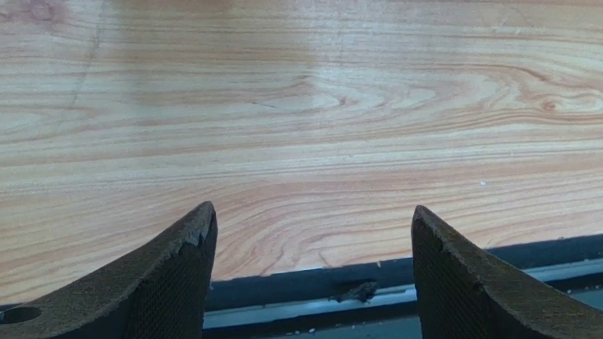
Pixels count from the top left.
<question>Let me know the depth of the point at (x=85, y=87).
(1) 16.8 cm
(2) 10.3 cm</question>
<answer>1</answer>
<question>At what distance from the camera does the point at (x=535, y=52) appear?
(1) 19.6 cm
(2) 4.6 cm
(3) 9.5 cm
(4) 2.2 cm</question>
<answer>1</answer>
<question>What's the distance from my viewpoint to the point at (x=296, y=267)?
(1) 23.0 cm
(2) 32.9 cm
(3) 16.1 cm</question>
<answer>1</answer>
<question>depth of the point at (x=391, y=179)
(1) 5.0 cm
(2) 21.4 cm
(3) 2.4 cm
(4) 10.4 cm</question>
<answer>2</answer>
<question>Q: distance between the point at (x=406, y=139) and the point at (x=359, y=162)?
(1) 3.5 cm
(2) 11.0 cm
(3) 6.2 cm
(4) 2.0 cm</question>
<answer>4</answer>
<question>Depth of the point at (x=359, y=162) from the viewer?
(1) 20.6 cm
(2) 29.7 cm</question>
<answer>1</answer>
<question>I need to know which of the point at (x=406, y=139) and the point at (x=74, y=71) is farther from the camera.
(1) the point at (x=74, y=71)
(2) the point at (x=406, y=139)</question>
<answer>2</answer>
